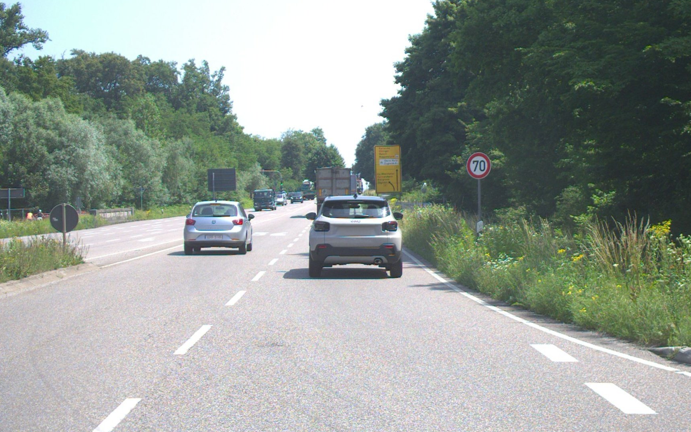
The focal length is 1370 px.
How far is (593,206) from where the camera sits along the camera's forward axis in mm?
54273

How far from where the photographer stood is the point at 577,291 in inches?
662

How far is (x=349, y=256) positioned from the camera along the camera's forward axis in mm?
24695

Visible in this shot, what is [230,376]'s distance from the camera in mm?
11856

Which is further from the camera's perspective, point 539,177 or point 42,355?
point 539,177

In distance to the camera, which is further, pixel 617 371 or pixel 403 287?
pixel 403 287

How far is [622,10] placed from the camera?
104 feet

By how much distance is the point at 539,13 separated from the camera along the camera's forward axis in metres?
34.0

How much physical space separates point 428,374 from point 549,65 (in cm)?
2208

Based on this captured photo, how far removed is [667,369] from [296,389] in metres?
3.68

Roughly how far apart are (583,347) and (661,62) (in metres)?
15.1

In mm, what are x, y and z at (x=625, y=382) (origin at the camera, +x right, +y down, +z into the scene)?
(2375, 1402, 11594)

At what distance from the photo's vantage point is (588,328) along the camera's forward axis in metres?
15.9

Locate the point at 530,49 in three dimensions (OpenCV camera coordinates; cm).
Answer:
(466, -416, 3451)

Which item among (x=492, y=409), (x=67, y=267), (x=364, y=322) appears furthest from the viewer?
(x=67, y=267)

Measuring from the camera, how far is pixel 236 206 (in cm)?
3599

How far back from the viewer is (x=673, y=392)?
1114cm

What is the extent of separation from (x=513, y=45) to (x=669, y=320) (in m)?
23.1

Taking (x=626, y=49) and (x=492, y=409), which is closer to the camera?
(x=492, y=409)

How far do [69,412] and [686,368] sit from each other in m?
5.79

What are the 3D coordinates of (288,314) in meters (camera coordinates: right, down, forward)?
(-0.74, 1.29, 18.07)

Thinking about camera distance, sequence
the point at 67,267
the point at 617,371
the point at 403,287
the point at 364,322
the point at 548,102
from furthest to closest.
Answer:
the point at 548,102
the point at 67,267
the point at 403,287
the point at 364,322
the point at 617,371

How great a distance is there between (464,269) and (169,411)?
16648 millimetres
